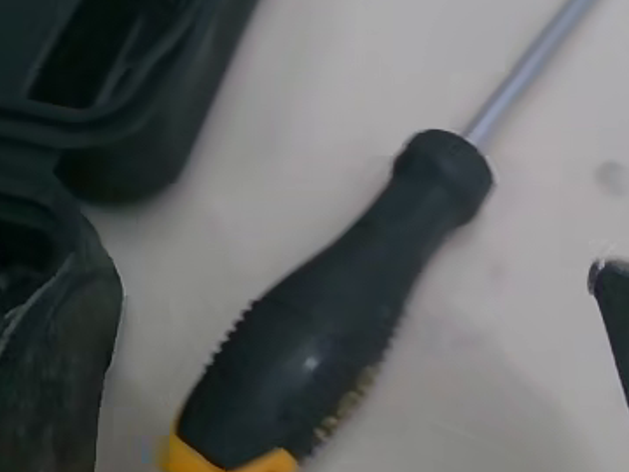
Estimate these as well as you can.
Prompt: Between the loose screwdriver seen at x=325, y=329 and pixel x=215, y=404, how far is it?
[1] 0.025 m [2] 0.050 m
Response: [1]

Prompt: Let me know the depth of the loose screwdriver seen at x=325, y=329.
[1] 0.130 m [2] 0.056 m [3] 0.085 m
Response: [1]

Prompt: the depth at pixel x=6, y=200?
[1] 0.135 m [2] 0.213 m [3] 0.055 m [4] 0.086 m
Response: [1]

Prompt: the depth at pixel x=228, y=133?
[1] 0.375 m [2] 0.176 m [3] 0.547 m [4] 0.257 m
Response: [2]

Prompt: What distance is there between pixel x=287, y=170 and pixel x=6, y=200?
[1] 0.020 m [2] 0.065 m [3] 0.011 m [4] 0.036 m
Response: [2]

Prompt: Range to pixel x=7, y=443?
[1] 0.062 m [2] 0.044 m [3] 0.087 m
Response: [1]

Prompt: Which of pixel x=215, y=404 or pixel x=290, y=196 is the shorter distance from the camera?
[1] pixel x=215, y=404 [2] pixel x=290, y=196
Response: [1]

